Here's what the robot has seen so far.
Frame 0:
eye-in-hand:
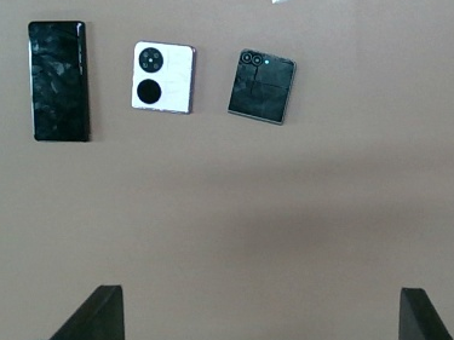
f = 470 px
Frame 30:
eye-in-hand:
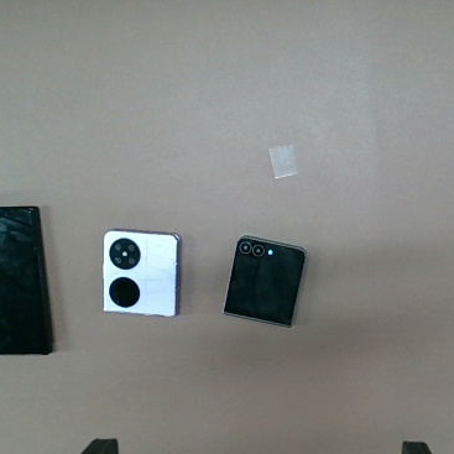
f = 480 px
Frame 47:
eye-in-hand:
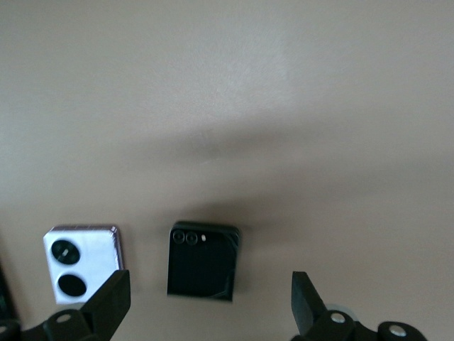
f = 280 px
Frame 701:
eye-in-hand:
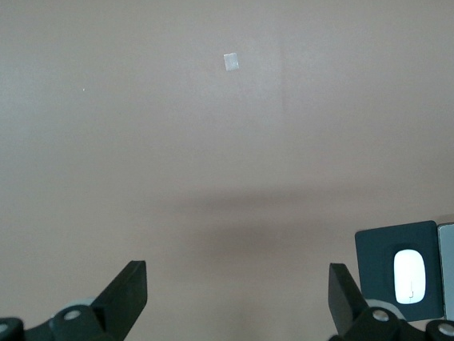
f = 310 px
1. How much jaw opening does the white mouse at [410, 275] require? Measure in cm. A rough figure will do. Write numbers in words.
six centimetres
